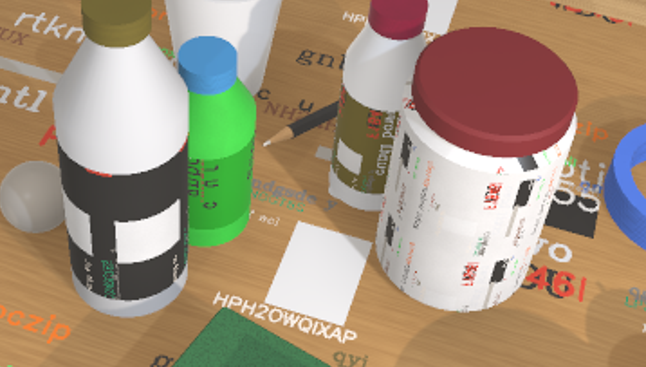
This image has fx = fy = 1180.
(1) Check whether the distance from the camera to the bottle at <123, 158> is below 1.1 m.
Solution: yes
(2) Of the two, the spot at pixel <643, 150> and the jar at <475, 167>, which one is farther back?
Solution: My answer is the spot at pixel <643, 150>.
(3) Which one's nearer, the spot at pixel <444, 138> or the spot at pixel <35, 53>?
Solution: It looks like the spot at pixel <444, 138> is nearer.
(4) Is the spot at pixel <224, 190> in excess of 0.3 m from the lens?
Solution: yes
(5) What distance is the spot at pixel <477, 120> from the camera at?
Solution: Its depth is about 0.55 m.
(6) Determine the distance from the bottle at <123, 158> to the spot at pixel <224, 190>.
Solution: About 0.10 m.
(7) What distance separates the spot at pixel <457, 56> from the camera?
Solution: Depth: 0.58 m.
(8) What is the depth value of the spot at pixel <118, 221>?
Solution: That's 0.57 m.
